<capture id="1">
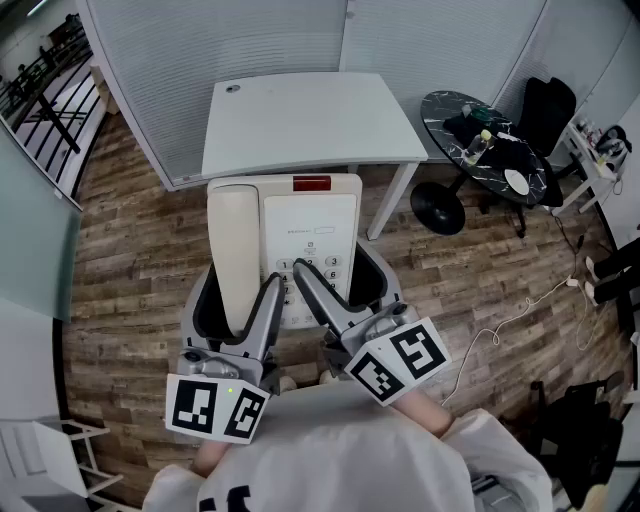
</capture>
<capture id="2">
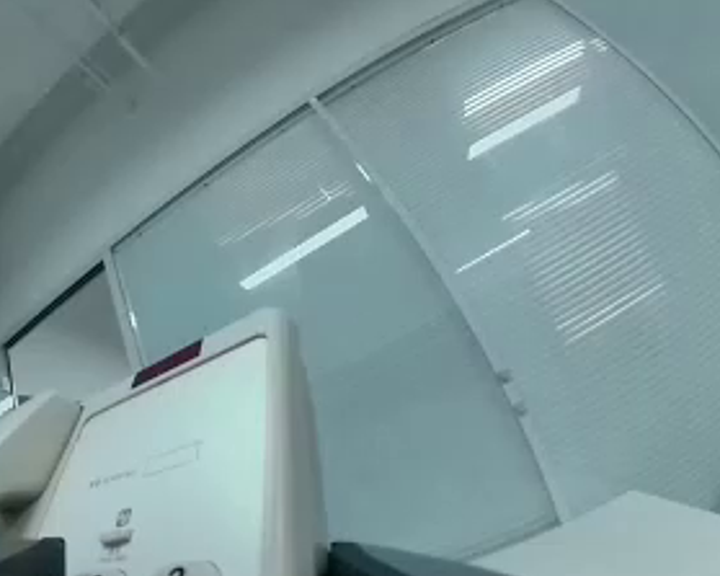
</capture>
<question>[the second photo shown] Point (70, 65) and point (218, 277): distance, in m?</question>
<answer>1.46</answer>
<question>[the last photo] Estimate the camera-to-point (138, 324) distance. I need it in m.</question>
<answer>1.30</answer>
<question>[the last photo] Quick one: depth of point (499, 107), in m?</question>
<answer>1.33</answer>
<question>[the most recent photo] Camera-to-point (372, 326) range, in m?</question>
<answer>1.17</answer>
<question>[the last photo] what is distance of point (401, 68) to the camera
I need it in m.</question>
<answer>1.46</answer>
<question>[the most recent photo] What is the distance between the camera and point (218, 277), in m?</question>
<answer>1.30</answer>
